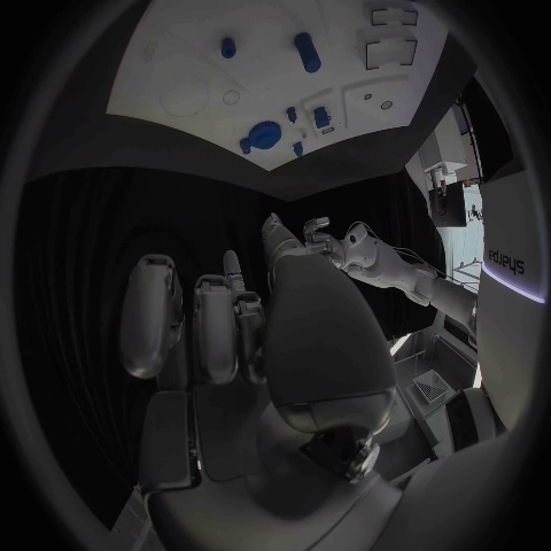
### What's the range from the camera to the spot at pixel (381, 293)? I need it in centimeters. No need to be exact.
~107 cm

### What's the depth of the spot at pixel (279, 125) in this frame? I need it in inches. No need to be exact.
~9 in

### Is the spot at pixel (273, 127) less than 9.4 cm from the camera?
no

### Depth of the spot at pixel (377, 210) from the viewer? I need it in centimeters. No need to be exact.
~101 cm

